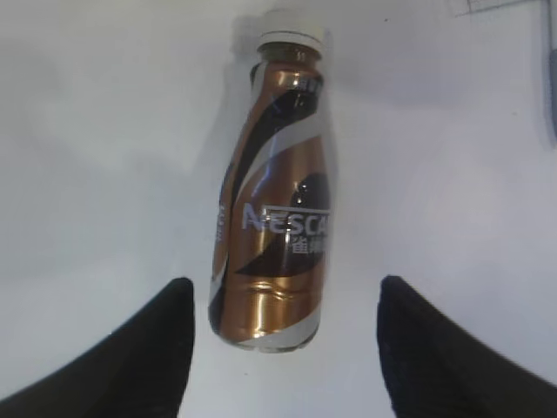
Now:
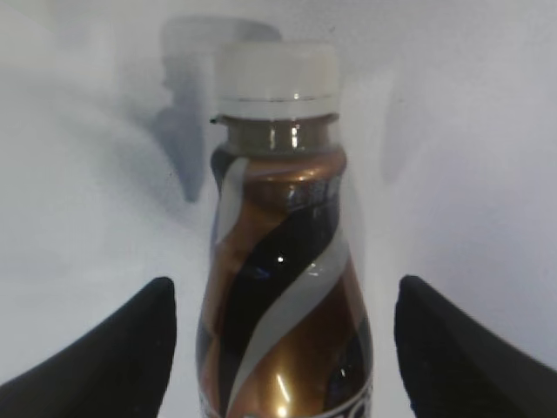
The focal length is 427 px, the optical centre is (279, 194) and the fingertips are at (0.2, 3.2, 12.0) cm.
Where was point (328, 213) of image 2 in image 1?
[308, 101]
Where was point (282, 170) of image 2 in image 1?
[286, 67]
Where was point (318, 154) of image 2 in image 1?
[306, 65]
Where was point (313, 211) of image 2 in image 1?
[298, 95]
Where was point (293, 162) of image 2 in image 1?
[293, 65]
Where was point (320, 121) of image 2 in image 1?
[312, 54]
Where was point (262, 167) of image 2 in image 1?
[276, 65]
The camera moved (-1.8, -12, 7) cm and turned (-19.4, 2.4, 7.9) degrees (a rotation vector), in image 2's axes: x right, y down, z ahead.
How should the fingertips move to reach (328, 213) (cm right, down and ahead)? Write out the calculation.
Same point in image 1: (308, 101)
Lens distortion: small
With the camera's turn undone = (308, 101) rotated by (19.4, -2.4, -7.9) degrees = (267, -71)
Parallax in y = -71 - 213 = -284 px
Pixels from centre = -71 - 194 = -265 px
Depth = (focal length * move down - pixels from centre * move ahead) / parallax = (427 * (-12) - (-265) * 7) / (-284) = (-5124 - (-1855)) / (-284) = -3269 / (-284) = 11.5 cm
Right of the camera = (x - centre x) * depth / focal length = (328 - 279) * 11.5 / 427 = 1.3 cm
Down from the camera = (y - centre y) * depth / focal length = (213 - 194) * 11.5 / 427 = 0.5 cm
From the fingertips = (right, down, depth) - fingertips = (1.3, 0.5, 11.5) - (0.2, 3.2, 12.0) = (1.1, -2.7, -0.5) cm
Is that point where the fingertips would close? no
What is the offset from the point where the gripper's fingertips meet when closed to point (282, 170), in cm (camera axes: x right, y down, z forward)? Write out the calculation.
Same point in image 1: (286, 67)
Lens distortion: small
With the camera's turn undone = (286, 67) rotated by (19.4, -2.4, -7.9) degrees = (236, -114)
Parallax in y = -114 - 170 = -284 px
Pixels from centre = -114 - 194 = -308 px
Depth = (focal length * move down - pixels from centre * move ahead) / parallax = (427 * (-12) - (-308) * 7) / (-284) = (-5124 - (-2156)) / (-284) = -2968 / (-284) = 10.5 cm
Right of the camera = (x - centre x) * depth / focal length = (282 - 279) * 10.5 / 427 = 0.1 cm
Down from the camera = (y - centre y) * depth / focal length = (170 - 194) * 10.5 / 427 = -0.6 cm
From the fingertips = (right, down, depth) - fingertips = (0.1, -0.6, 10.5) - (0.2, 3.2, 12.0) = (-0.1, -3.8, -1.5) cm
Is that point where the fingertips would close? no
